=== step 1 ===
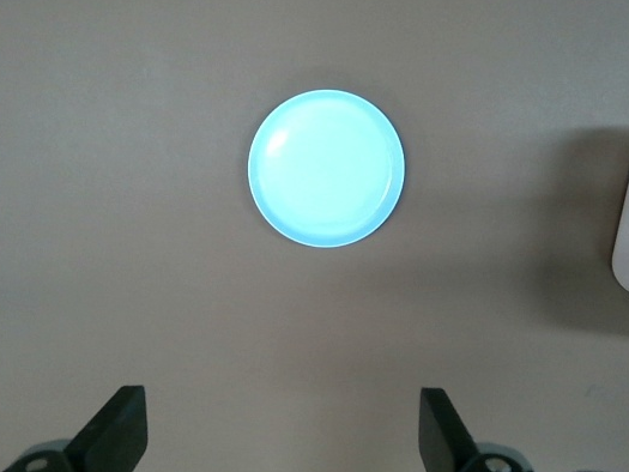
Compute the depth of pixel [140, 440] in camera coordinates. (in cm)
~14.6 cm
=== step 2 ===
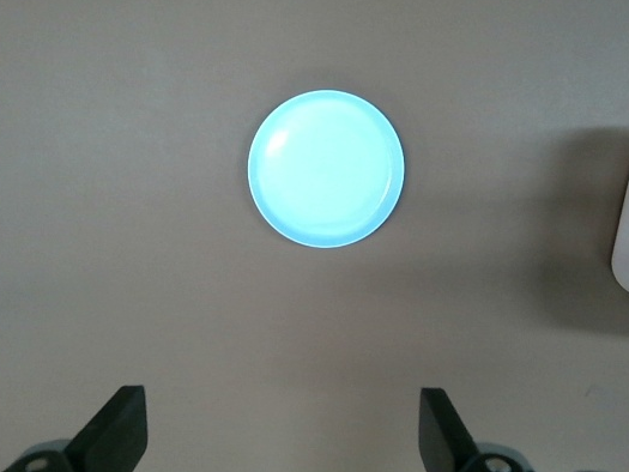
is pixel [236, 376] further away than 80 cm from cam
No
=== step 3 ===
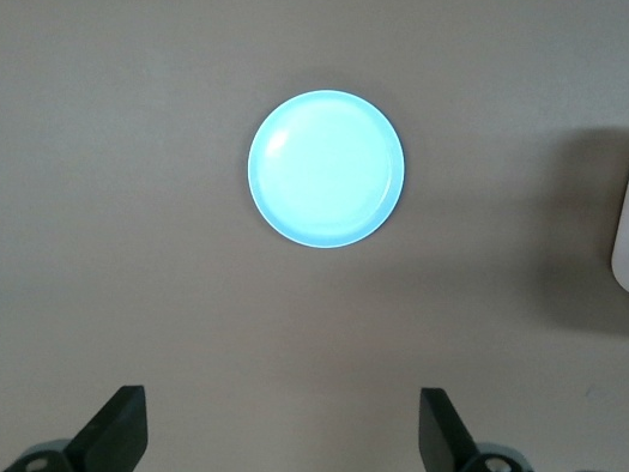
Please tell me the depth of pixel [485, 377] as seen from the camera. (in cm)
~60.8 cm
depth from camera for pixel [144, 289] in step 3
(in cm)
~59.6 cm
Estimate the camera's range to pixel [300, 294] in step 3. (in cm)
~59.4 cm
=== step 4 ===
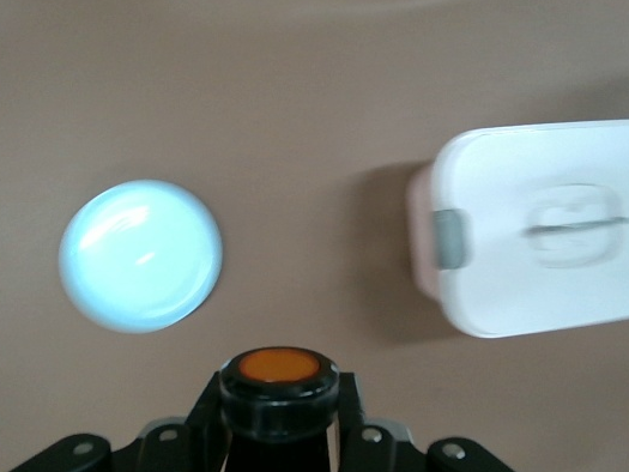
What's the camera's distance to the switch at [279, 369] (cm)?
~13.6 cm
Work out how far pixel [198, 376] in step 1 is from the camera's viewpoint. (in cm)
~61.4 cm
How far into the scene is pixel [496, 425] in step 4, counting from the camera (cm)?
~70.0 cm
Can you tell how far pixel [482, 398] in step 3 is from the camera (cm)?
~61.3 cm
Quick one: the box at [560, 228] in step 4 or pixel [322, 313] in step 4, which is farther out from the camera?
Pixel [322, 313] in step 4
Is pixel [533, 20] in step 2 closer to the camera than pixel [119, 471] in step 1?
No
